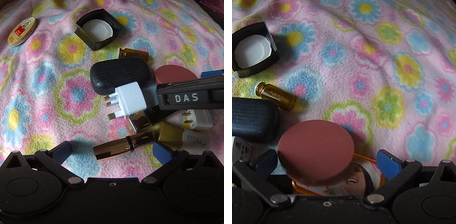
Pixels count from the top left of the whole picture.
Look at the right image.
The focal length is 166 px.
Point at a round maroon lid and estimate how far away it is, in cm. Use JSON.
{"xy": [316, 151], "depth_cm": 13.0}
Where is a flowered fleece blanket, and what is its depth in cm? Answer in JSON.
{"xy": [400, 38], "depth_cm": 23.9}
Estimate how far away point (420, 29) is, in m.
0.250
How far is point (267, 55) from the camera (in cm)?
19.9
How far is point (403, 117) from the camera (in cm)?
19.6
